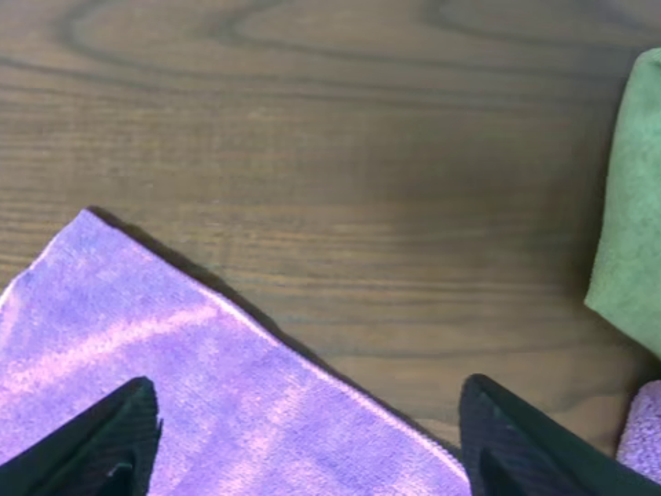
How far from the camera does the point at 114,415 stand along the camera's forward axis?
7.5 cm

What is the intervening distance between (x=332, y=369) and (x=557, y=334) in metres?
0.12

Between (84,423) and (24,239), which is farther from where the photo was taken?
(24,239)

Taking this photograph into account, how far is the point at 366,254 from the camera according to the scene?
250mm

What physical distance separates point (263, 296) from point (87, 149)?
0.471 ft

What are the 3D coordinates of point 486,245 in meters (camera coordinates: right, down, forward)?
(0.085, -0.001, 0.250)

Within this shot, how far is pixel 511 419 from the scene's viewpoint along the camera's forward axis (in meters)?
0.08

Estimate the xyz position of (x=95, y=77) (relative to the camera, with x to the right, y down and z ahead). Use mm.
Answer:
(-150, -109, 274)

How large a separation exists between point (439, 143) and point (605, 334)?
0.439 ft

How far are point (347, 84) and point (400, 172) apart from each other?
6.4 cm

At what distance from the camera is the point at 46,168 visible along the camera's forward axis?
0.859ft

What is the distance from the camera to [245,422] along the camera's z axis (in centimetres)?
22.8

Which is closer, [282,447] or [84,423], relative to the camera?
[84,423]

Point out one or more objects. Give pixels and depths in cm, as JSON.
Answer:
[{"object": "cloth", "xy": [183, 400], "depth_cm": 23.1}]

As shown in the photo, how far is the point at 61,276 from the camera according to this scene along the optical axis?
24.2 centimetres

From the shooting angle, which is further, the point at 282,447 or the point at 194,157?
the point at 194,157

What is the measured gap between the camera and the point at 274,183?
10.18 inches

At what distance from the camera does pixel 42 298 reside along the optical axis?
24.0cm
